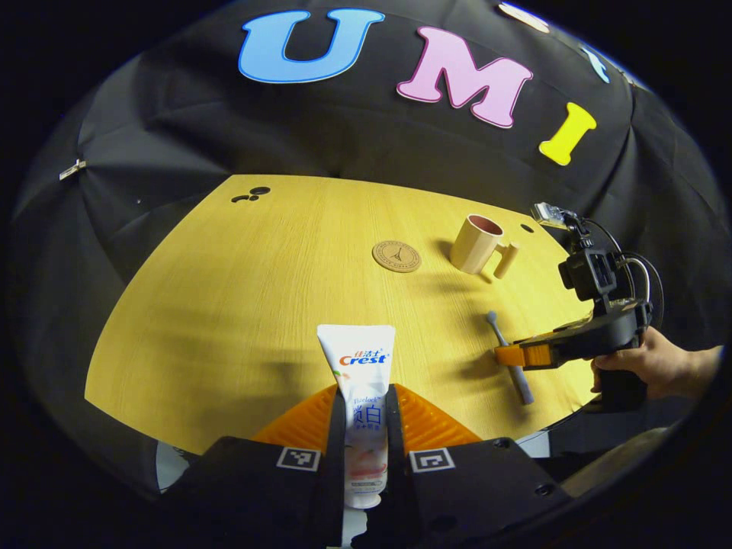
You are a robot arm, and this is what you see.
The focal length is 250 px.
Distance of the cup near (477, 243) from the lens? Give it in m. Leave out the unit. 0.408
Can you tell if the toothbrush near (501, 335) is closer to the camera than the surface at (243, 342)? No
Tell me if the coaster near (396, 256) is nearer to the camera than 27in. Yes
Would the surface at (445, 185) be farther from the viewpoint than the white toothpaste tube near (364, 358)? Yes
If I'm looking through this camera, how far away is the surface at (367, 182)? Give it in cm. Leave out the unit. 71.2
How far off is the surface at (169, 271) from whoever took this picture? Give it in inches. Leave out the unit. 12.5
